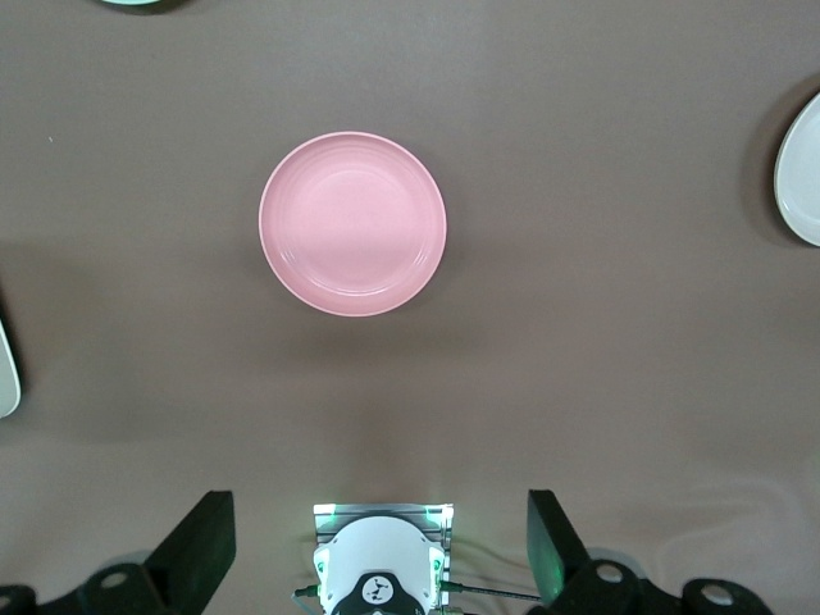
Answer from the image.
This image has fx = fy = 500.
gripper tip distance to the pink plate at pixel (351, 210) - 42.1 cm
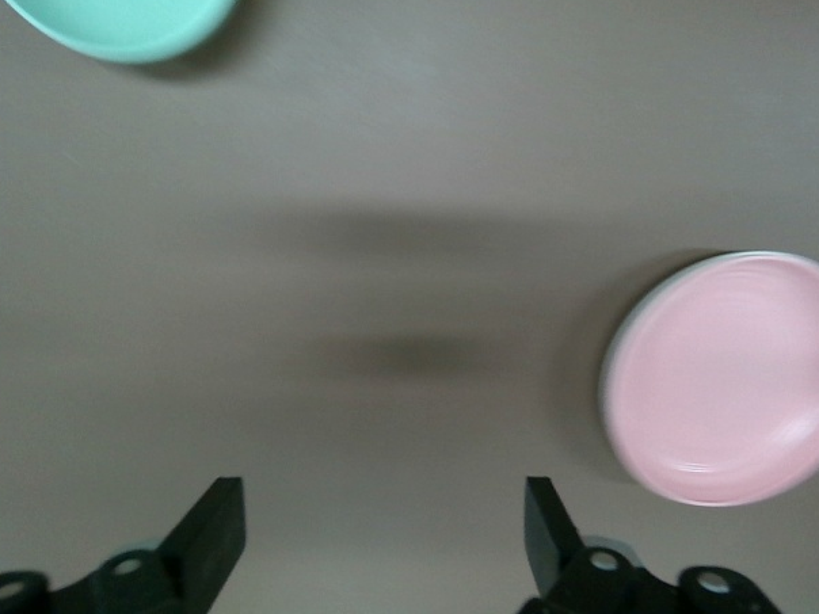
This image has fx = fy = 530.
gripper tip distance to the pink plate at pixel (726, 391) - 34.5 cm
